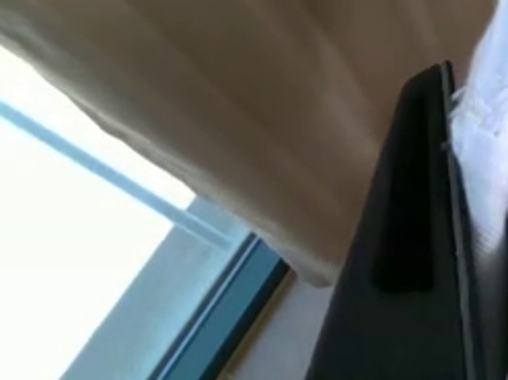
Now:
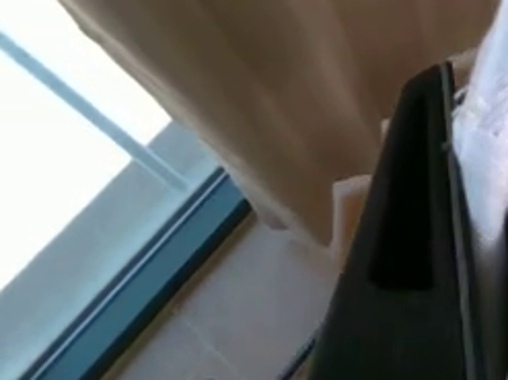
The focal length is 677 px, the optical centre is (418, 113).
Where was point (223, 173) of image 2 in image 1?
[255, 237]
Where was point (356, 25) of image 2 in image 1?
[366, 74]
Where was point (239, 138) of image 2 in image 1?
[267, 201]
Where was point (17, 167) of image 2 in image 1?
[59, 259]
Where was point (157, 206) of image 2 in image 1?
[199, 275]
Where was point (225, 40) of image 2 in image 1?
[239, 110]
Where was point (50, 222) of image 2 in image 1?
[98, 307]
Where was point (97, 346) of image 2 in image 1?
out of view
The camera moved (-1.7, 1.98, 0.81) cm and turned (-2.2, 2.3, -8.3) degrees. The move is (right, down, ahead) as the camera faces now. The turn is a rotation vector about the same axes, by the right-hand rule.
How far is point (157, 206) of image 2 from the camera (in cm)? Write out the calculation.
Same point in image 1: (199, 275)
Lens distortion: small
With the camera's turn undone = (199, 275) rotated by (2.2, -2.3, 8.3) degrees = (151, 215)
Disparity in y = 215 - 206 = 9 px, too small to triangulate
Depth ≈ 134.8 cm
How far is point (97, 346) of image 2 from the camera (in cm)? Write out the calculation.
Same point in image 1: out of view, so can't triangulate
Depth ≈ 129.4 cm
